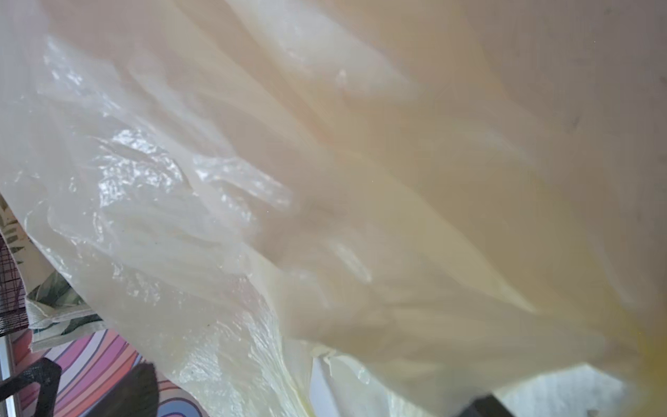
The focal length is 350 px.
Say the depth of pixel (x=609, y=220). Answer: 10.0 cm
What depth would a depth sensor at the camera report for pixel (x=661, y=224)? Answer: 9.1 cm
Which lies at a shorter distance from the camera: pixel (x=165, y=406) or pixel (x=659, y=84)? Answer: pixel (x=659, y=84)
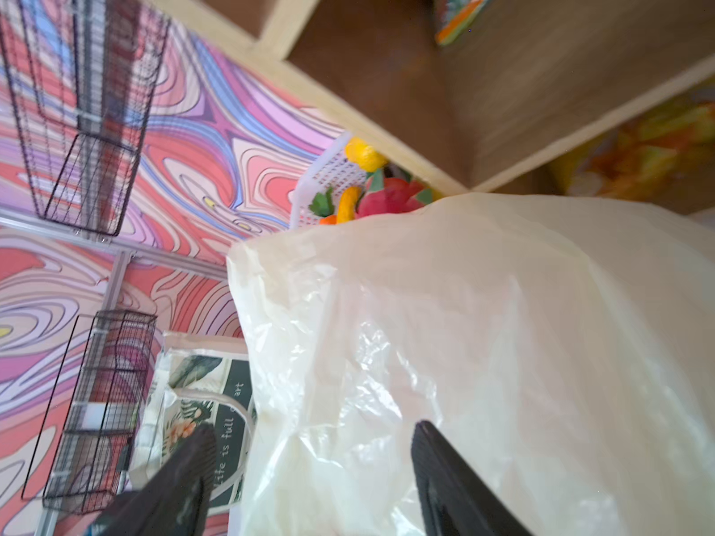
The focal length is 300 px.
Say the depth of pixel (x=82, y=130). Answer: 40.6 cm
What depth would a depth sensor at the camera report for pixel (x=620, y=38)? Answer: 16.9 cm
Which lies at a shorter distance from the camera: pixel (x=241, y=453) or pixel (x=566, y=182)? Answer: pixel (x=566, y=182)
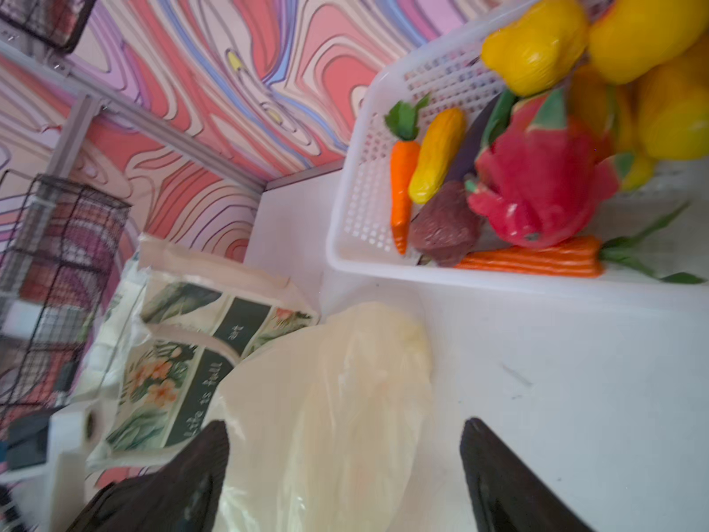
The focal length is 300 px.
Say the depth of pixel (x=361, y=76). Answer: 42.3 cm
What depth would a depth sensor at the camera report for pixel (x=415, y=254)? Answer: 40.8 cm
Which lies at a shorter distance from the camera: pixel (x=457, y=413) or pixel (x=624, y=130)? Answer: pixel (x=624, y=130)
